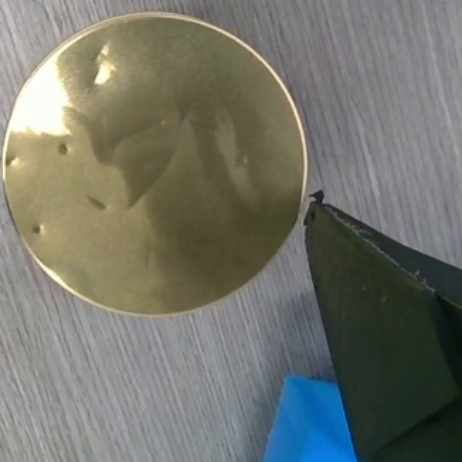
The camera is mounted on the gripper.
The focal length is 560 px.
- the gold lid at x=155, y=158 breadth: 81 mm
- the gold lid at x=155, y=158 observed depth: 149 mm
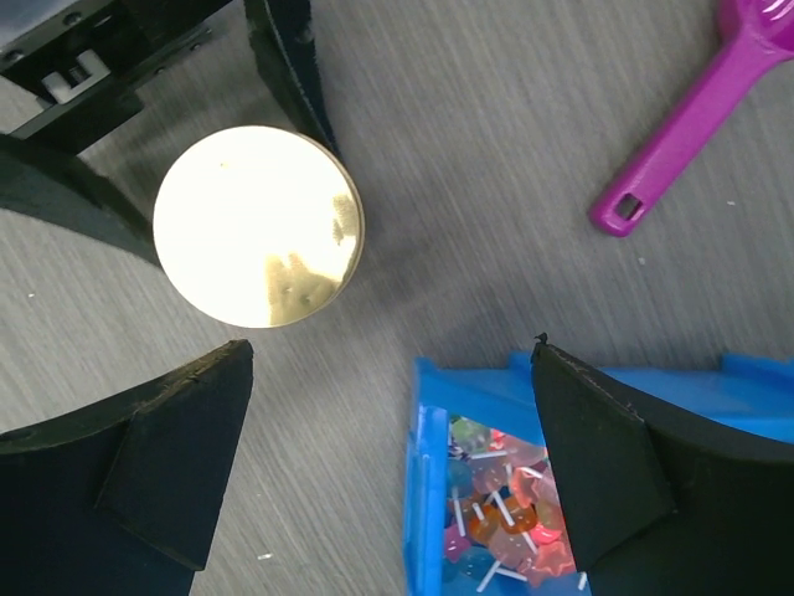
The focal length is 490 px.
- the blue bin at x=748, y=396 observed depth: 233 mm
